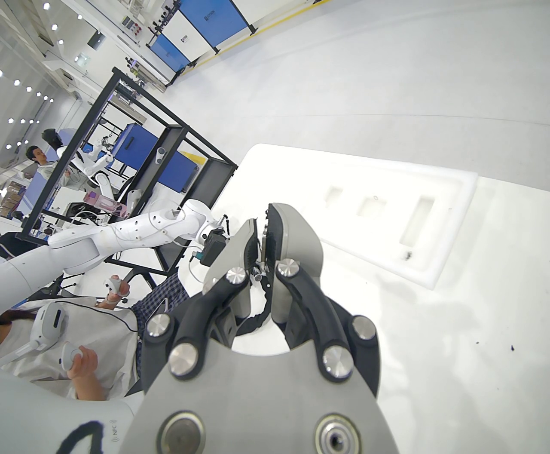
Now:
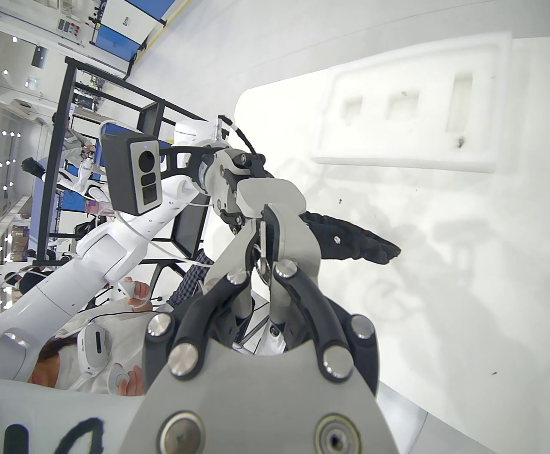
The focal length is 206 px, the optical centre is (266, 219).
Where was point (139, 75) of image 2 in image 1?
[181, 87]
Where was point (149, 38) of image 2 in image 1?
[200, 59]
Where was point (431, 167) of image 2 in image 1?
[381, 267]
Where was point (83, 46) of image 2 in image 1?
[139, 46]
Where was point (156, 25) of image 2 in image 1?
[209, 50]
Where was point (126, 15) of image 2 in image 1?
[185, 33]
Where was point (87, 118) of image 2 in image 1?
[120, 107]
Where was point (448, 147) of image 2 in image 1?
[397, 256]
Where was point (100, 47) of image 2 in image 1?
[154, 51]
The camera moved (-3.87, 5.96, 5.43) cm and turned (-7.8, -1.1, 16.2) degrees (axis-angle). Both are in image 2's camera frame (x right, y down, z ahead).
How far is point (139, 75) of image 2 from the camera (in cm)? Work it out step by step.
In image 1: (181, 87)
Lens distortion: too large to triangulate
Depth ≈ 399.1 cm
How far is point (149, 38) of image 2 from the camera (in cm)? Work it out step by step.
In image 1: (200, 59)
Lens distortion: too large to triangulate
Depth ≈ 380.0 cm
